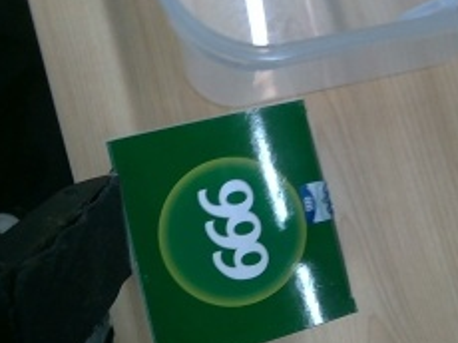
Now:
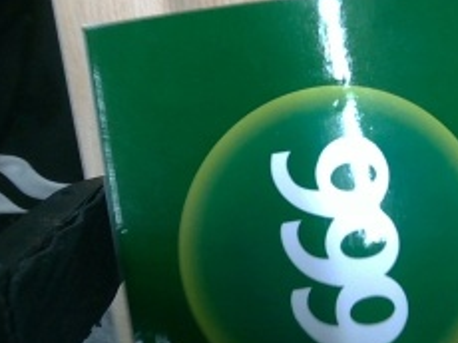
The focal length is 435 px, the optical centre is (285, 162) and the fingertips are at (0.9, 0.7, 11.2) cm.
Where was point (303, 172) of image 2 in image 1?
[213, 198]
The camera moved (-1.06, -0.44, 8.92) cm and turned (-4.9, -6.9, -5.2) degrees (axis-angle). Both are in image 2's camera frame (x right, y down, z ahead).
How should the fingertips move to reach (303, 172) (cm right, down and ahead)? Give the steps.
Same point in image 1: (213, 198)
Lens distortion: small
With the camera's turn undone = (213, 198) rotated by (4.9, 6.9, 5.2) degrees = (265, 156)
Disparity in x = 265 - 303 = -38 px
Pixels from centre = 265 - 285 = -20 px
Depth = (focal length * move right - pixels from centre * move ahead) / disparity = (435 * (-1.06) - (-20) * 8.92) / (-38) = (-461.1 - (-178.4)) / (-38) = -282.7 / (-38) = 7.4 cm
Right of the camera = (x - centre x) * depth / focal length = (303 - 285) * 7.4 / 435 = 0.3 cm
Down from the camera = (y - centre y) * depth / focal length = (172 - 162) * 7.4 / 435 = 0.2 cm
Offset = (right, down, depth) - fingertips = (0.3, 0.2, 7.4) - (0.9, 0.7, 11.2) = (-0.6, -0.5, -3.8) cm
If I closed now, would that point be between the fingertips? maybe
